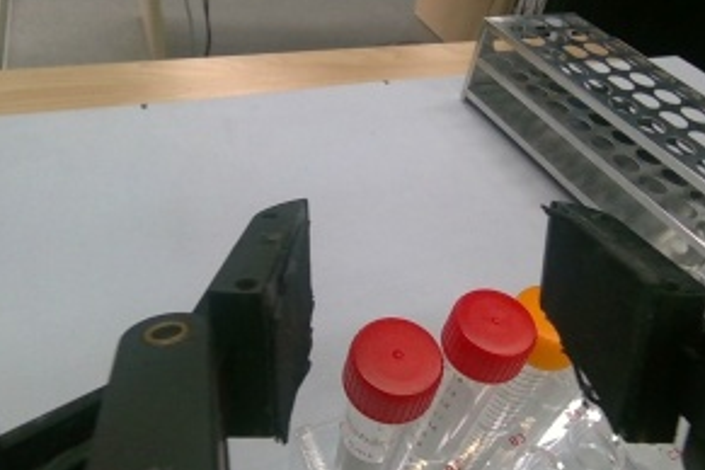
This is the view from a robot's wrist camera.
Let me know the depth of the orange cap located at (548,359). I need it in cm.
13.3 centimeters.
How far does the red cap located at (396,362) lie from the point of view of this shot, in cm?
11.1 centimeters.
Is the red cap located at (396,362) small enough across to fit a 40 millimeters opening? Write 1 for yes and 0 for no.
1
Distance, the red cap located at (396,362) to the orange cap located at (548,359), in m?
0.046 meters.
